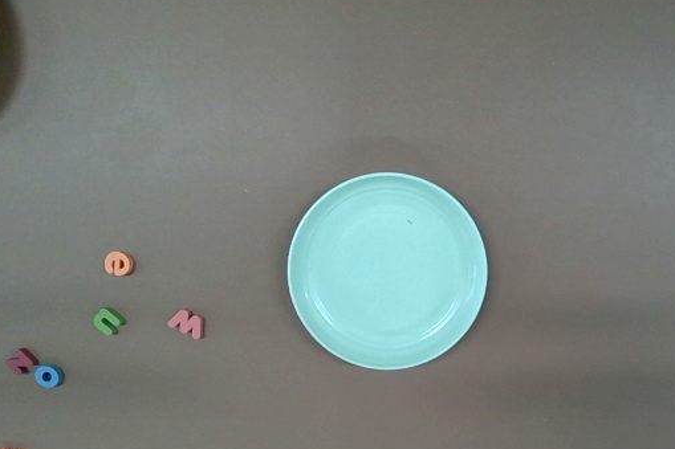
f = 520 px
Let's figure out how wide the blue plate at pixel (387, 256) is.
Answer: Roughly 19.8 cm.
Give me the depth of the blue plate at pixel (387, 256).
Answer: Somewhere near 52.6 cm.
